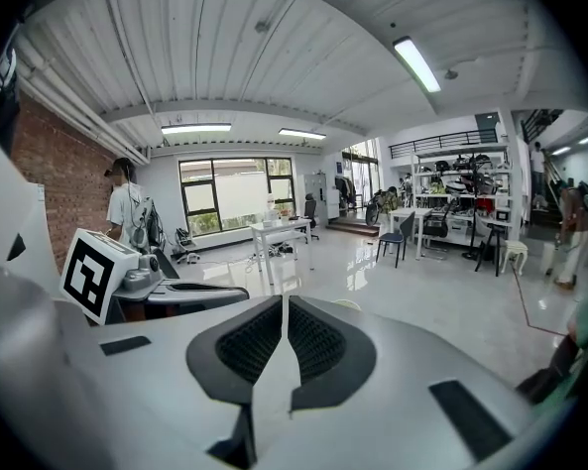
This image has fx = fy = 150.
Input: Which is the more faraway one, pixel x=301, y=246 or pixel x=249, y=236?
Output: pixel x=249, y=236
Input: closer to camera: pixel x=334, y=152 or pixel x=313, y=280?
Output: pixel x=313, y=280
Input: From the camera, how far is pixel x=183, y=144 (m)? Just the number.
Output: 2.88
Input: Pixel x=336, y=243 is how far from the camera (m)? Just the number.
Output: 3.50
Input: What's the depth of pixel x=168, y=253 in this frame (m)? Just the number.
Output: 3.06
